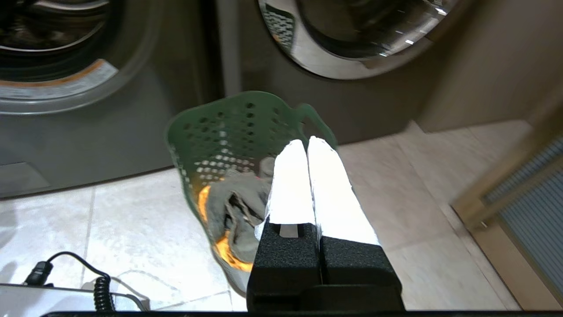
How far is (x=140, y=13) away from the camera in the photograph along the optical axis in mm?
574

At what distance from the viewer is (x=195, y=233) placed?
787 millimetres

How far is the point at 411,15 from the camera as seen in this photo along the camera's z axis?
702 mm

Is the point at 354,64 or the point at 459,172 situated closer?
the point at 354,64

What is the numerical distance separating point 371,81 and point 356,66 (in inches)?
4.07

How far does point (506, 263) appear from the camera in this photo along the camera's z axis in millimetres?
771

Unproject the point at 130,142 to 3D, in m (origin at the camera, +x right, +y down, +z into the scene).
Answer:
(-0.407, -0.042, 0.763)

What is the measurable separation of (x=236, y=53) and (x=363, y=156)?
588 mm

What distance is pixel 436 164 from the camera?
1.023 m

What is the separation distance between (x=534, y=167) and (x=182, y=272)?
0.892m

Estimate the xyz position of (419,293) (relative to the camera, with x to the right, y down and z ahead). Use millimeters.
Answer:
(362, 356, 742)

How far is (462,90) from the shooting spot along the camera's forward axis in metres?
0.909

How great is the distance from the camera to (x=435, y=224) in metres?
0.875

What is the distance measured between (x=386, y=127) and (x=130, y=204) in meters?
0.864

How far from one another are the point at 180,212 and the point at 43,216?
0.367m

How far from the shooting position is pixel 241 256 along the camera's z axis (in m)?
0.661

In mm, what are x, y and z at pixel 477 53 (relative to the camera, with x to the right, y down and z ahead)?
(561, -302, 811)

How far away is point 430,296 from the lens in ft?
2.427

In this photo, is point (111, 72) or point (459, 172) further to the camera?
point (459, 172)

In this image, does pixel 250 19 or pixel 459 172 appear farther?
pixel 459 172

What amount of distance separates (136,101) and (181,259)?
1.357 ft
